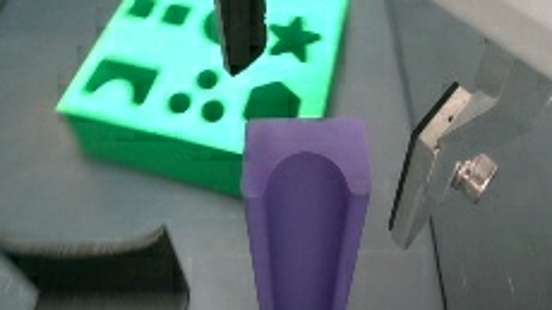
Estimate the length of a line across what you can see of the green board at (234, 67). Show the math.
Actual size ≈ 23.1 cm
Opposite edges: (101, 34), (329, 91)
Apparent size = √((329 - 101)² + (91 - 34)²) = 235 px
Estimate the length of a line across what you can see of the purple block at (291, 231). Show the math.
Actual size ≈ 5.4 cm
Opposite edges: (251, 233), (362, 229)
Apparent size = √((362 - 251)² + (233 - 229)²) = 111 px
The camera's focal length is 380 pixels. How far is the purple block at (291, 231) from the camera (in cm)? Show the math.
Depth = focal length × actual size / apparent size = 380 × 5.4 / 111 = 18.5 cm
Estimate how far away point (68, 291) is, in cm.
29.0
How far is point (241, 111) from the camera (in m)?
0.326
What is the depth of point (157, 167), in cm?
34.7
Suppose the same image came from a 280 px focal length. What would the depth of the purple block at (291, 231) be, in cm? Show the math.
Depth = focal length × actual size / apparent size = 280 × 5.4 / 111 = 13.6 cm
